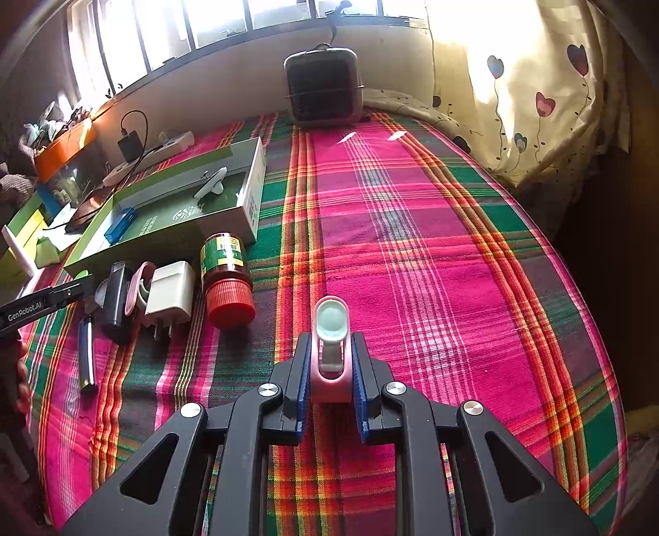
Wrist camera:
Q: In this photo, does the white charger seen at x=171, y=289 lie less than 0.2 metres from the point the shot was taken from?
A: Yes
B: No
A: A
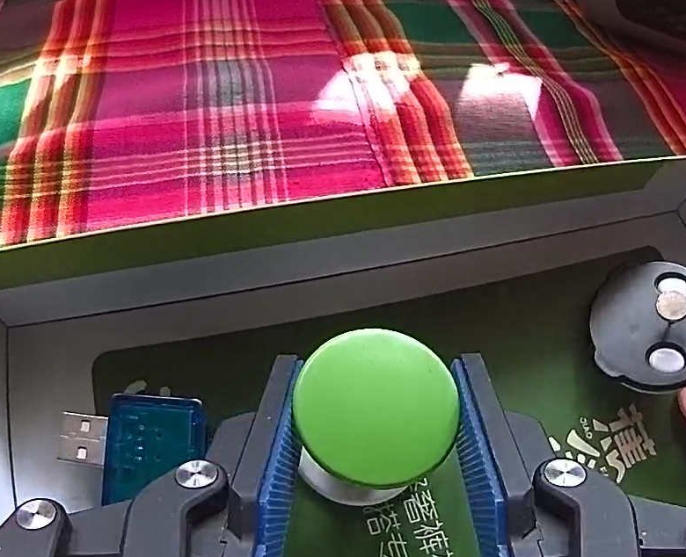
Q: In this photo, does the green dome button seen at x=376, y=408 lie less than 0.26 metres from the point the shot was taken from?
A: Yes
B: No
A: A
